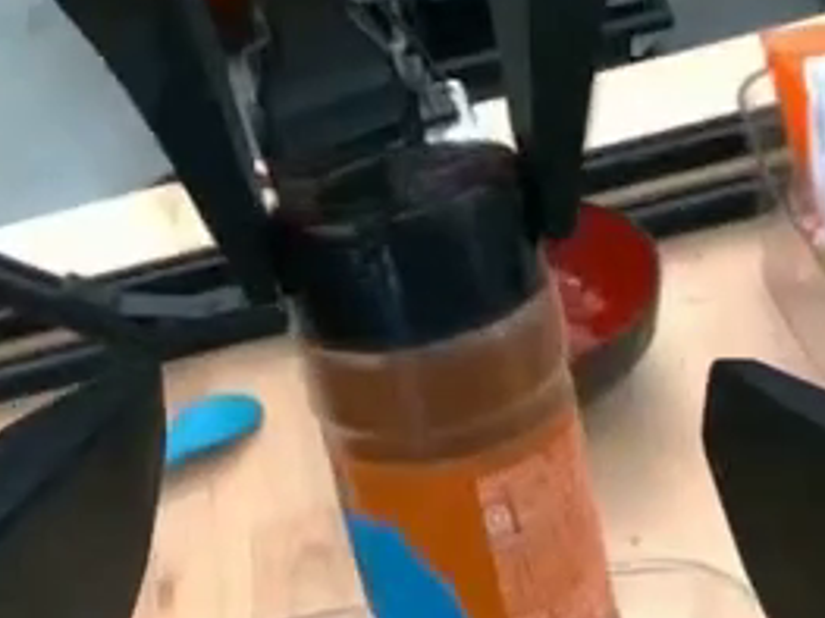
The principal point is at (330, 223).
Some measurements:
Prompt: In cm, what is the displacement from the camera's optical center to the black lid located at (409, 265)? Use the axes x right, y down, z forward.
Response: (1.1, 0.6, 14.6)

